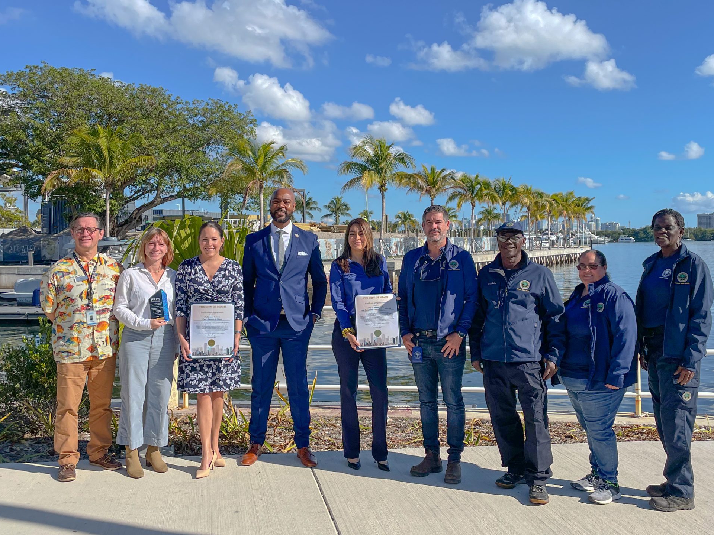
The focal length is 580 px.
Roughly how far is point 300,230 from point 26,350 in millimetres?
2738

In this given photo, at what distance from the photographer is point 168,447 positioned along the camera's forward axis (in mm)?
4944

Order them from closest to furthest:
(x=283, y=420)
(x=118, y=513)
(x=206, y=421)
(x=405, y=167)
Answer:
(x=118, y=513) < (x=206, y=421) < (x=283, y=420) < (x=405, y=167)

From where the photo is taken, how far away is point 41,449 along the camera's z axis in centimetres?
491

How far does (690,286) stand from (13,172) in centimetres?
4236

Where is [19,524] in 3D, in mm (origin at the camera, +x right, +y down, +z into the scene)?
(-1996, 1526, 3470)

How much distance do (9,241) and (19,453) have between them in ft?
109

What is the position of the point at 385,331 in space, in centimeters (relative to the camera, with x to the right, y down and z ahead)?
(21, 47, 425)

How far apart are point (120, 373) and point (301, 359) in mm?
1350

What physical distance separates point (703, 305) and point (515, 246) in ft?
3.93

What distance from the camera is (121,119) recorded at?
3635 cm

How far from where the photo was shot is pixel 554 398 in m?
10.3

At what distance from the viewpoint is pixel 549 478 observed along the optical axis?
4098 mm

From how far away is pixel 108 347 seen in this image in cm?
427

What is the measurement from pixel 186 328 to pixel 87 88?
36.2 metres

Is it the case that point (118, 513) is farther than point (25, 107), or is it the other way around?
point (25, 107)

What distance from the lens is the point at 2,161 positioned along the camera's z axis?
3763 cm

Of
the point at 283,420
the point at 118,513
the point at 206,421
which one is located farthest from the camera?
the point at 283,420

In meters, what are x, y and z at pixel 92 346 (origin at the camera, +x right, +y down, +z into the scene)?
(-1.90, 0.57, 4.20)

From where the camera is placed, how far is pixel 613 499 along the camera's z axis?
3.80 m

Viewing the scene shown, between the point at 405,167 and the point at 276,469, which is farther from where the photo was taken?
the point at 405,167

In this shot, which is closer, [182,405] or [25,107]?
[182,405]

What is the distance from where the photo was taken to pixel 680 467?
3658 millimetres
